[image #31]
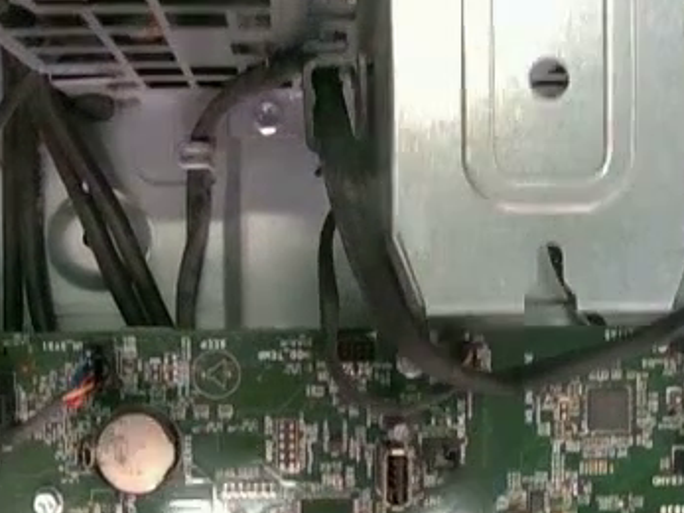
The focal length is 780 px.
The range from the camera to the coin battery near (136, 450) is 193 millimeters.
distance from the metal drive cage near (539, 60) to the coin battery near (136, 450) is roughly 134 millimeters
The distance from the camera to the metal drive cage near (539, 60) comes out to 123 millimeters.
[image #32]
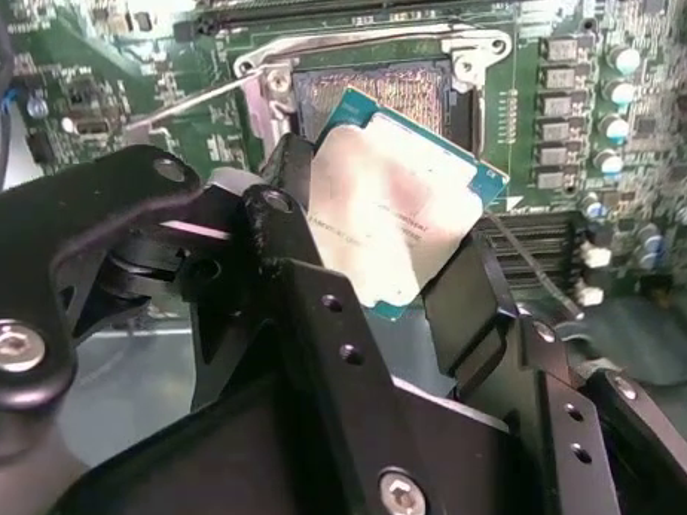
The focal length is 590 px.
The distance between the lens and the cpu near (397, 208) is 142 millimeters.
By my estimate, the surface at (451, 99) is 224 millimeters from the camera.
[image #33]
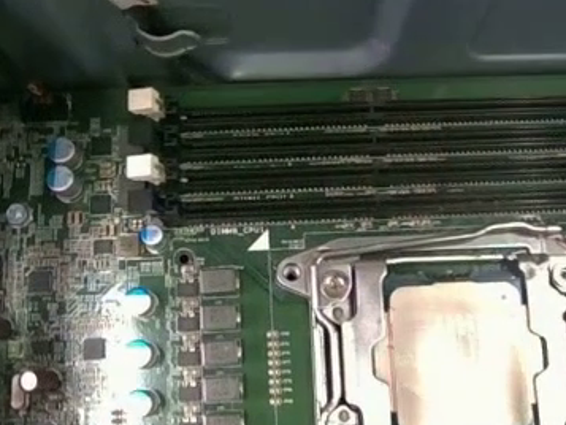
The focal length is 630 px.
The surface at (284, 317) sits 189 millimeters from the camera.
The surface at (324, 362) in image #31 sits 204 millimeters from the camera.
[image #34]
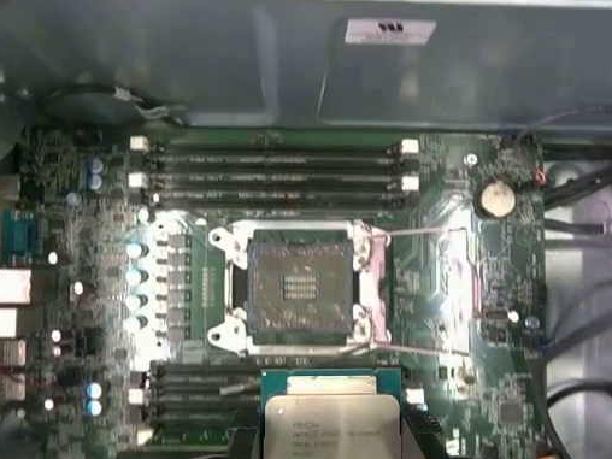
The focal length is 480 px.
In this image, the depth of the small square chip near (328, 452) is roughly 143 millimeters.
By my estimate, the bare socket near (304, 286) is 270 millimeters from the camera.
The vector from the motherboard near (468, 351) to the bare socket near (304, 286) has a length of 103 millimeters.
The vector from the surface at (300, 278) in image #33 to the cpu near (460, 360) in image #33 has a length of 53 millimeters.
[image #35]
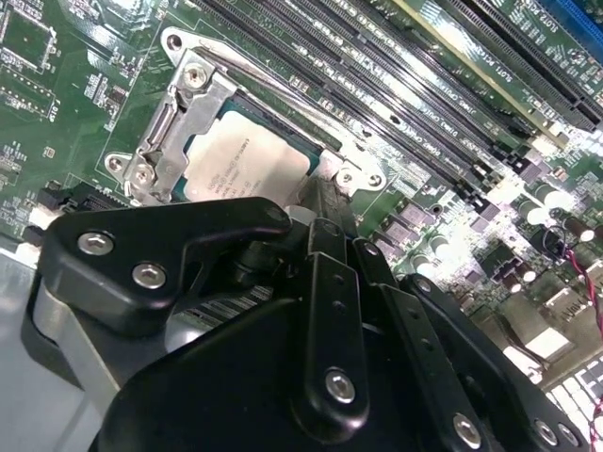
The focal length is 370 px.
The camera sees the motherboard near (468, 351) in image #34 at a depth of 273 millimeters.
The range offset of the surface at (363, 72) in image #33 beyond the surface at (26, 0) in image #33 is 42 millimeters.
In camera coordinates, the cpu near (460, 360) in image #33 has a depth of 177 millimeters.
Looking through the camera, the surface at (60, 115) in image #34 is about 243 millimeters away.
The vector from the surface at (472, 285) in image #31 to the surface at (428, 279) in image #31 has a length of 7 millimeters.
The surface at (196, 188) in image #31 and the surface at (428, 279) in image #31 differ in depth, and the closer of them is the surface at (428, 279) in image #31.
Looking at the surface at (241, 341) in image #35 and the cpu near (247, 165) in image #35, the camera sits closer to the surface at (241, 341) in image #35.
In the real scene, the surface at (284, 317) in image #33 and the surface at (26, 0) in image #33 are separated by 110 millimeters, point to point.
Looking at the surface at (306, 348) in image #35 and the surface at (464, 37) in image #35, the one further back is the surface at (464, 37) in image #35.
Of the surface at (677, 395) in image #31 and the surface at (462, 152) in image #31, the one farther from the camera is the surface at (677, 395) in image #31.
